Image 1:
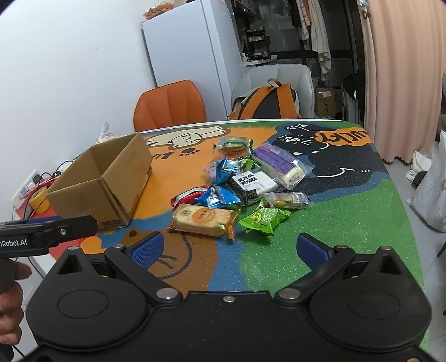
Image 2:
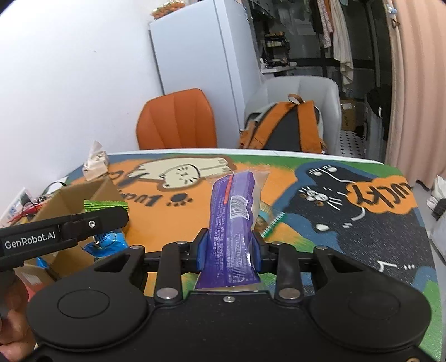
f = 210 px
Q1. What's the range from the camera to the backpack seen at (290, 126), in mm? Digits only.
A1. 738

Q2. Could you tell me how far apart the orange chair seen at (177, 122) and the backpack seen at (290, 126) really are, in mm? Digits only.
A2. 698

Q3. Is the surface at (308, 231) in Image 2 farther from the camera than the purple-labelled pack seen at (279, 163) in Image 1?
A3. Nope

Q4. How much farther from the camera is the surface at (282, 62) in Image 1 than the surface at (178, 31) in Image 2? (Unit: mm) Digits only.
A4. 1829

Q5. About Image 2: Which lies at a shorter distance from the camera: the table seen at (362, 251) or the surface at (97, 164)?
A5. table seen at (362, 251)

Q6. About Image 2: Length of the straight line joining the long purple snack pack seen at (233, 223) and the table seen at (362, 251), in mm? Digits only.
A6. 209

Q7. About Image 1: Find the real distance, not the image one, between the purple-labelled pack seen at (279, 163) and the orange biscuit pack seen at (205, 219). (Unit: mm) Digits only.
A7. 160

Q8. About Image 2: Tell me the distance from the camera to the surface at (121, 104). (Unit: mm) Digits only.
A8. 997

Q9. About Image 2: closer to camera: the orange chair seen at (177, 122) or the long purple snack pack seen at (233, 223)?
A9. long purple snack pack

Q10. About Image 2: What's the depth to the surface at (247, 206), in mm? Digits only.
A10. 138

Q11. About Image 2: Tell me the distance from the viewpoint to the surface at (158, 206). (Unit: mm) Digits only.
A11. 401

